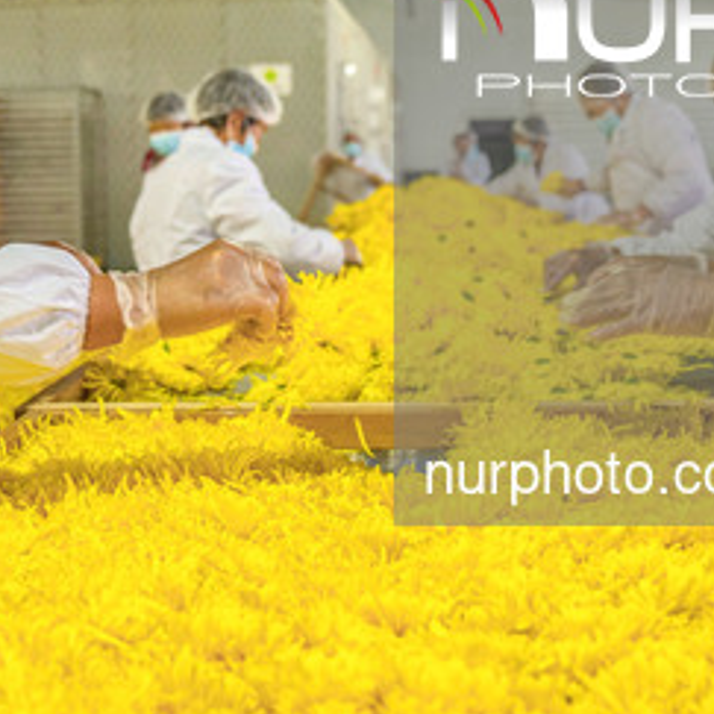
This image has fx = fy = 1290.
From the lens, the latex glove near (192, 298) is about 115.2 centimetres away.
Measured in 3D, the distance from the spot at pixel (636, 295) to the latex glove near (192, 298) is 42.8 centimetres.
The picture puts the spot at pixel (636, 295) at a depth of 125.6 centimetres.
The camera sees the spot at pixel (83, 295) at a depth of 111.7 centimetres.
The camera sees the spot at pixel (542, 10) at a depth of 117.8 centimetres.
From the viewpoint of this photo, the spot at pixel (462, 10) is 117.9 centimetres away.
